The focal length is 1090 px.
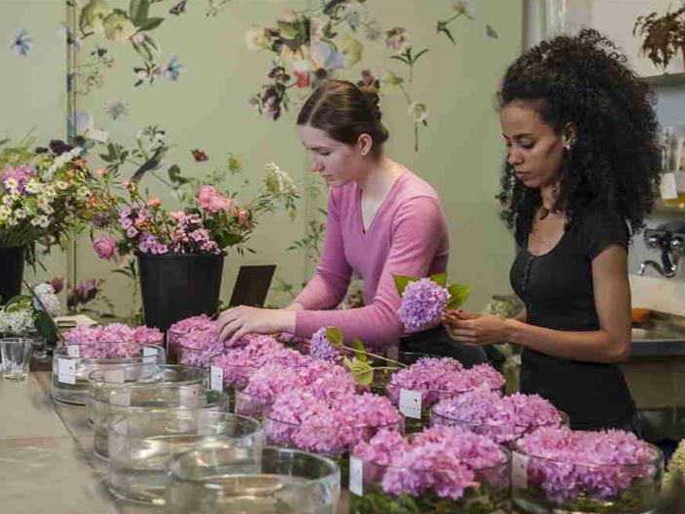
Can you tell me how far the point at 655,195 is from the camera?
244 centimetres

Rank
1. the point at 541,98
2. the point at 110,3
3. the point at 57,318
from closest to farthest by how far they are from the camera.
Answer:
the point at 541,98 < the point at 57,318 < the point at 110,3

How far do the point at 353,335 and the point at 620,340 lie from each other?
1.90 feet

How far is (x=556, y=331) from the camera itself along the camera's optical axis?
2.31 m

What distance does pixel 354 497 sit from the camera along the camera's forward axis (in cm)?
126

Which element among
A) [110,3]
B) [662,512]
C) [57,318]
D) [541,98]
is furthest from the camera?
[110,3]

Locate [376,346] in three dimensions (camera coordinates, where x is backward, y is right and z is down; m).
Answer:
(-2.35, 0.07, 0.19)

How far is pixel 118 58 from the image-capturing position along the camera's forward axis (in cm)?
398

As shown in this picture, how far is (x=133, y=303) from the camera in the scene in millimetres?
4088

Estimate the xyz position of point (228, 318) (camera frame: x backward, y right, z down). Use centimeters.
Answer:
(-222, -23, 13)

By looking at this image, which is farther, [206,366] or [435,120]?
[435,120]

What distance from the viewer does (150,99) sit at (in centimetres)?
404

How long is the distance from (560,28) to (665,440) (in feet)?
5.75

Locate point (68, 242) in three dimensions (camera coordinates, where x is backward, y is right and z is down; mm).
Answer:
(-2950, -743, -40)

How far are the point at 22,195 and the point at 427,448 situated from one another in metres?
1.71

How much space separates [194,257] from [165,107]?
1635 millimetres

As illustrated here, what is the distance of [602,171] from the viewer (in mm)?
2346

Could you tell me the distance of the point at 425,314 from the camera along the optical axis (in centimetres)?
188

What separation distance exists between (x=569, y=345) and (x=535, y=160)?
0.42 meters

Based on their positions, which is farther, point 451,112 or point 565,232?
point 451,112

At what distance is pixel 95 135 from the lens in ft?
13.0

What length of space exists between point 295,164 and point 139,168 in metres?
0.60

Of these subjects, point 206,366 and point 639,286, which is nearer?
point 206,366
